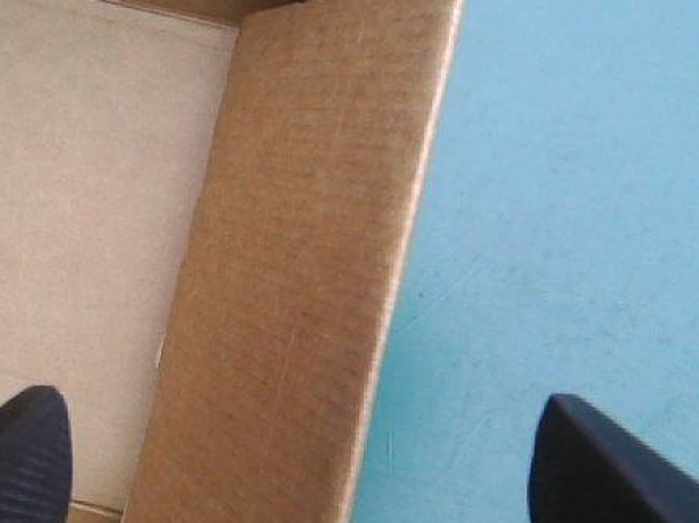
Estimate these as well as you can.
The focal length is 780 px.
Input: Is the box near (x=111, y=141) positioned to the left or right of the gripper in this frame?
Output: Left.
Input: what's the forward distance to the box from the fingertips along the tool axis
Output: Around 177 millimetres.
